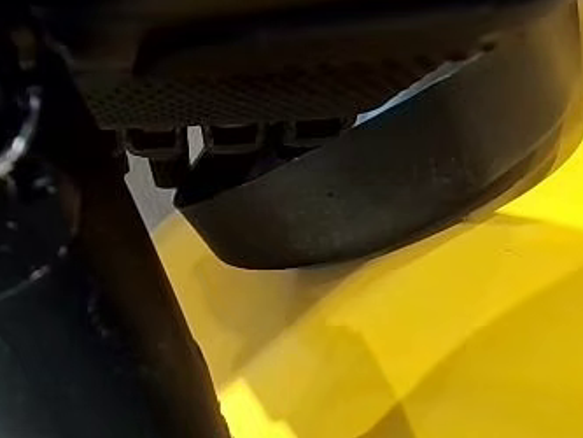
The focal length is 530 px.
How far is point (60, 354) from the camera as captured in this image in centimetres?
5.5

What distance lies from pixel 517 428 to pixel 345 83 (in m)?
0.066

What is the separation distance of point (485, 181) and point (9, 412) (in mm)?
126

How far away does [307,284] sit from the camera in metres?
0.174

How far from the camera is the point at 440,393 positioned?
10.7 cm

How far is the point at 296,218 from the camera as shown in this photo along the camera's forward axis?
0.162 m

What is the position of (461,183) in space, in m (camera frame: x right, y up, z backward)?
(0.041, 0.008, -0.147)

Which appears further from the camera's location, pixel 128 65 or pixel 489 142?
pixel 489 142

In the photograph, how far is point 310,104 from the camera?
0.074 meters

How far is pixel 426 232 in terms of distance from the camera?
153mm

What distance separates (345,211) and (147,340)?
0.101m

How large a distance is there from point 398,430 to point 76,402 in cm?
6.8

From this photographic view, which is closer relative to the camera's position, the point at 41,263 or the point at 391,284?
the point at 41,263

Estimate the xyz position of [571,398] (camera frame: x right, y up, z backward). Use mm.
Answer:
(46, -30, -94)

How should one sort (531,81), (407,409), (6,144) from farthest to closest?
(531,81), (407,409), (6,144)

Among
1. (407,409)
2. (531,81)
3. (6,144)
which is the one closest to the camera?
(6,144)

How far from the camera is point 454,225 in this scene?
0.485 ft

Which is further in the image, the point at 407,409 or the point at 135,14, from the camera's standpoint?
the point at 407,409

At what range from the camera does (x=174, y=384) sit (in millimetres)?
64

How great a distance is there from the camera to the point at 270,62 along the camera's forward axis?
61 millimetres

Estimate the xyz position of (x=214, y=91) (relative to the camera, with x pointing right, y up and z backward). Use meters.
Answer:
(-0.010, 0.015, -0.067)
